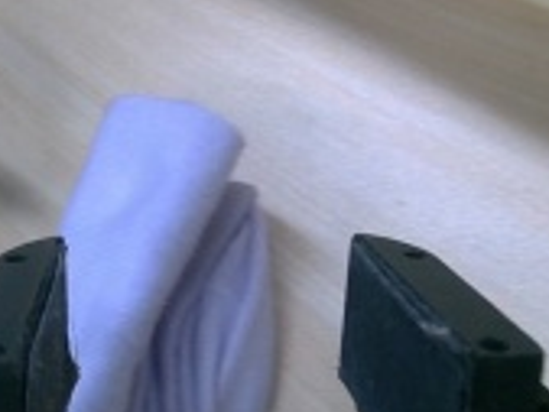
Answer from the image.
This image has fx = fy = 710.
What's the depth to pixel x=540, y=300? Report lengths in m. 0.139 m
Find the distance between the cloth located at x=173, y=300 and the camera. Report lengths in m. 0.150 m
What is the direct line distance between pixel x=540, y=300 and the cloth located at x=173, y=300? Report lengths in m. 0.070 m
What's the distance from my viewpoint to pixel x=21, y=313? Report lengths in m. 0.073 m
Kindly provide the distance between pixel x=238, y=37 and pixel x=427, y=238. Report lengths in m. 0.072 m
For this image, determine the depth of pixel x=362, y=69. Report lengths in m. 0.168 m
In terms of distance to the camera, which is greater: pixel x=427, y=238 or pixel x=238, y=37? pixel x=238, y=37
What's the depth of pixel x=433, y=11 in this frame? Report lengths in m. 0.166 m
